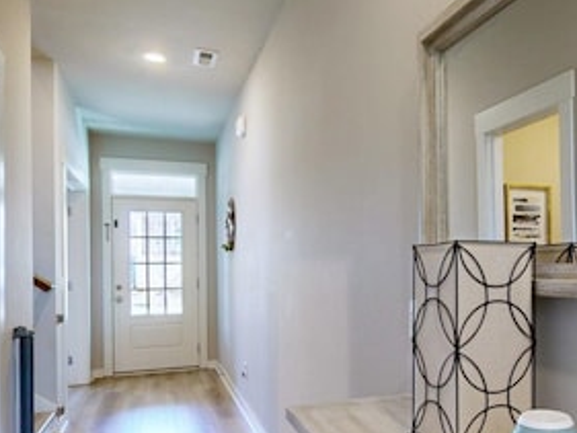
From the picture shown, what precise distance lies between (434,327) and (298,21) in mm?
2436

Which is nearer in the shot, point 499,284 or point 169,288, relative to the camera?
point 499,284

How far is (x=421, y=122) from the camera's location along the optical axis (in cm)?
144

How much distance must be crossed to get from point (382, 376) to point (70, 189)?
4.94 m

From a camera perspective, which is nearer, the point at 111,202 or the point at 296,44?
the point at 296,44

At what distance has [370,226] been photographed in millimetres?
1995

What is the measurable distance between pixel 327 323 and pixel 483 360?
1.54 metres

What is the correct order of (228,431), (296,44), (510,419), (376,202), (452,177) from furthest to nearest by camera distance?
(228,431), (296,44), (376,202), (452,177), (510,419)

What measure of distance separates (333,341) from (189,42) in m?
2.56

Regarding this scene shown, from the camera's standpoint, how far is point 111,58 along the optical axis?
4.55 meters

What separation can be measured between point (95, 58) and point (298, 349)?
2.79m

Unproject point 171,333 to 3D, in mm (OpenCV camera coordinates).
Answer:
(-1275, 1362, 6964)

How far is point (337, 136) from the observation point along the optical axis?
2.41m

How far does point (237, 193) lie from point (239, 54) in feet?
4.19

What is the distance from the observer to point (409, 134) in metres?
1.69

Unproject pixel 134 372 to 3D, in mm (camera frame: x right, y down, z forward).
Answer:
(-1637, 1753, 6787)

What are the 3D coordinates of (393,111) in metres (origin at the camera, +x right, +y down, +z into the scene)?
(0.34, -0.33, 1.82)

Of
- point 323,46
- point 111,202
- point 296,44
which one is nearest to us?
point 323,46

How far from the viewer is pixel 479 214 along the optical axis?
3.97 ft

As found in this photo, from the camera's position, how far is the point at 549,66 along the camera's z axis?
1016 millimetres

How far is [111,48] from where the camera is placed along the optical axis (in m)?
4.35

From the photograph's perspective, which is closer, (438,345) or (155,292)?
(438,345)

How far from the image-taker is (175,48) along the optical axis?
14.0ft
